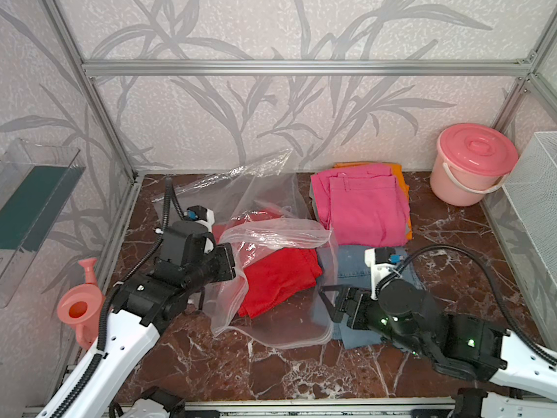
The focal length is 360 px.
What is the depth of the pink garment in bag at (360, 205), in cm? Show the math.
Endpoints: (314, 211), (406, 199)
Real size: about 27.2 cm
Size in the image = sqrt((406 - 314)^2 + (211 - 199)^2) = 93 px
Depth = focal length * real size / size in the image = 360 * 27.2 / 93 = 105.3 cm
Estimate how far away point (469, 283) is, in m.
0.97
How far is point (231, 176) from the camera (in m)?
1.18
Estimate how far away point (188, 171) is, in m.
1.26
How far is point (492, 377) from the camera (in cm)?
48.4
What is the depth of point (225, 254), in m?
0.66
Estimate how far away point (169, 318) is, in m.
0.51
